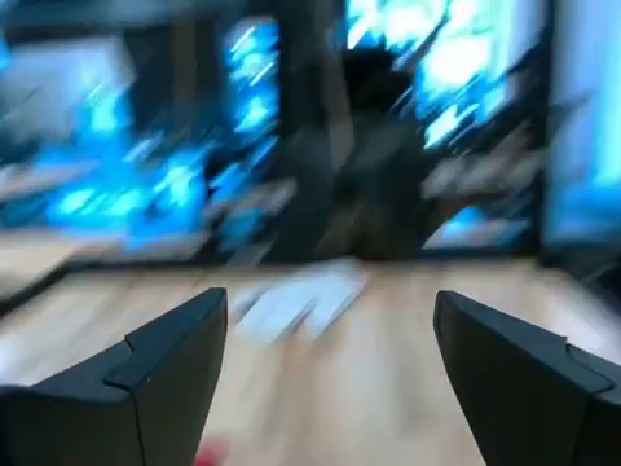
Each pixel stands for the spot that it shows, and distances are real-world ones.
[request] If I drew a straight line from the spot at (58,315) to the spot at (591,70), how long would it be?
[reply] 86.9 cm
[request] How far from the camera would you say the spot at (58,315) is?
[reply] 52.4 cm
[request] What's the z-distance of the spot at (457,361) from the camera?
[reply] 9.4 cm
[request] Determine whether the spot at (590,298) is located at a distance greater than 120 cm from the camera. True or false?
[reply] false
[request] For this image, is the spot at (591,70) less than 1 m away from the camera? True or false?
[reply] true
